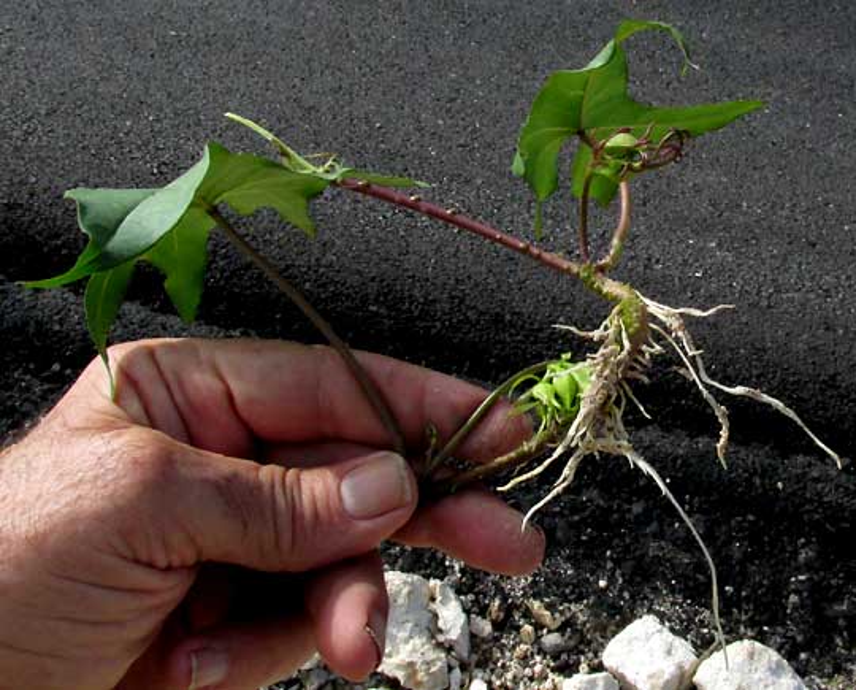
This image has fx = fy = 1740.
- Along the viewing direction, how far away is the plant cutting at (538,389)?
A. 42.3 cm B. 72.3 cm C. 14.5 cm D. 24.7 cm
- A.
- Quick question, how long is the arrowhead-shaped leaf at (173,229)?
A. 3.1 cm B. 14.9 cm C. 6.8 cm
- C.
